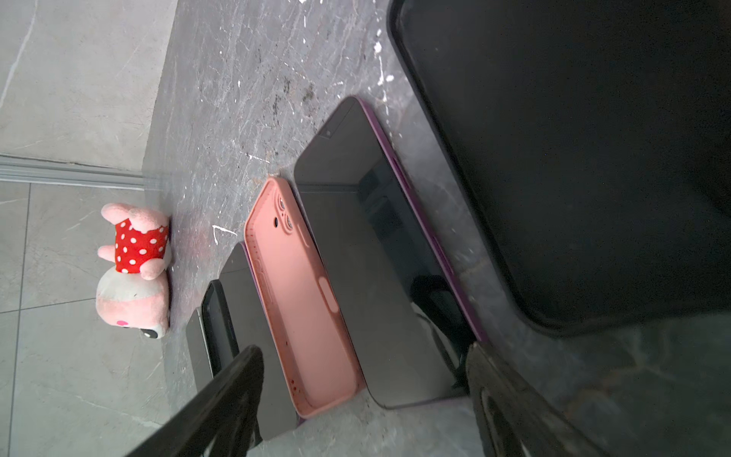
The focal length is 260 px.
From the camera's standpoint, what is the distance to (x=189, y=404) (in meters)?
0.067

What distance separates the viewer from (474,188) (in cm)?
11.0

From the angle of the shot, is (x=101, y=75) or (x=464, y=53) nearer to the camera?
(x=464, y=53)

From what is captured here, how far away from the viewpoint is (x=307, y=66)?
0.613ft

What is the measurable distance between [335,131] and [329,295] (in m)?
0.100

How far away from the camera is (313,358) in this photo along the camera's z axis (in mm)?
180

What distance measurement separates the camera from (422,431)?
126 millimetres

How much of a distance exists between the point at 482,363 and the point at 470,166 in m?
0.071

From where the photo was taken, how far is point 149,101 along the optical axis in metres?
0.534

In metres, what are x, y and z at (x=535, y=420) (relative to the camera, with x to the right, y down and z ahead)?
(0.041, 0.045, 0.061)

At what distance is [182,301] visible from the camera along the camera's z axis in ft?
1.300

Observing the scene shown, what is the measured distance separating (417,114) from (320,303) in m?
0.126

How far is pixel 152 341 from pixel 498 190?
72.5 cm

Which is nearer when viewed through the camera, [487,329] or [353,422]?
[487,329]

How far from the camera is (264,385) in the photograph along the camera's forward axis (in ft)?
0.727

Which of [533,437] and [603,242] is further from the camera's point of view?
[603,242]

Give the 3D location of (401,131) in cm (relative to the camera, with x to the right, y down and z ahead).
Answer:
(1.9, -4.2, 13.4)
